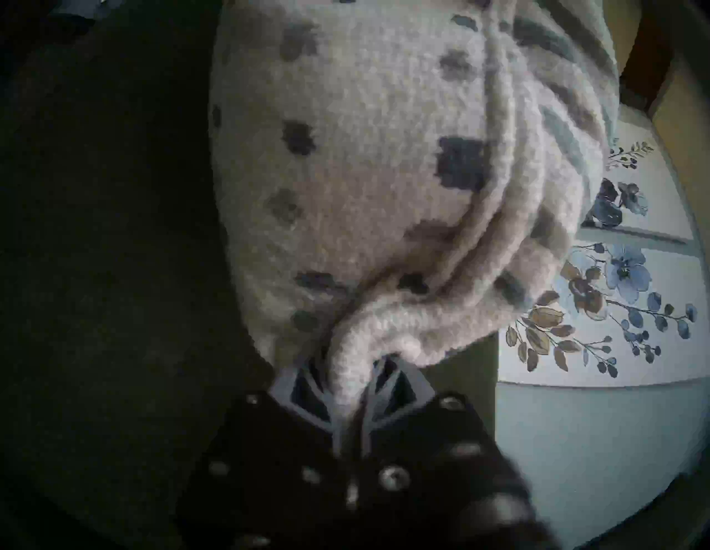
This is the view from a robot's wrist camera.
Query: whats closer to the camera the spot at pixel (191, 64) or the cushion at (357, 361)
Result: the cushion at (357, 361)
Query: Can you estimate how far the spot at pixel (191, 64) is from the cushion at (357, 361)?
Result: 8.1 in
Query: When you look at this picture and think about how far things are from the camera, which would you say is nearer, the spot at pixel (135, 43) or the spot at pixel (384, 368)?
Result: the spot at pixel (384, 368)
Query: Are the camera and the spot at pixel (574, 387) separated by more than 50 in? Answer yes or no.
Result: no
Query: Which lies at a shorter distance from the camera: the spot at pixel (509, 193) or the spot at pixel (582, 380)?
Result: the spot at pixel (509, 193)
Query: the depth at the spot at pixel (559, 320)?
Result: 37.1 in
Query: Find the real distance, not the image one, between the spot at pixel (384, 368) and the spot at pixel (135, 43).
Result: 9.0 in
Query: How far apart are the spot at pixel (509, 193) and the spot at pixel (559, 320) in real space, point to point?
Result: 45.8 in
